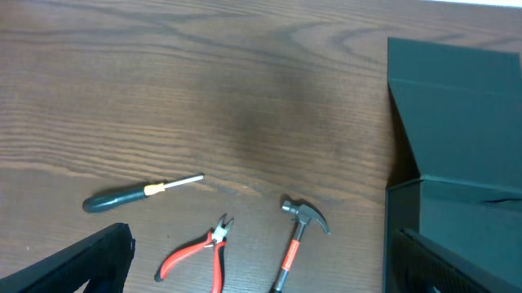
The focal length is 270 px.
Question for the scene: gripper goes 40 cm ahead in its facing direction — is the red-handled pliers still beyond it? nope
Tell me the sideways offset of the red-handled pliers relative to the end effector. Something like 5.8 cm left.
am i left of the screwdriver nope
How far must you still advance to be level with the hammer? Approximately 18.7 cm.
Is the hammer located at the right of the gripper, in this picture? yep
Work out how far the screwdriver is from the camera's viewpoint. It's roughly 32.1 cm from the lens.
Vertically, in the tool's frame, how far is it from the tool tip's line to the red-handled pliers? 17.2 cm down relative to the gripper axis.
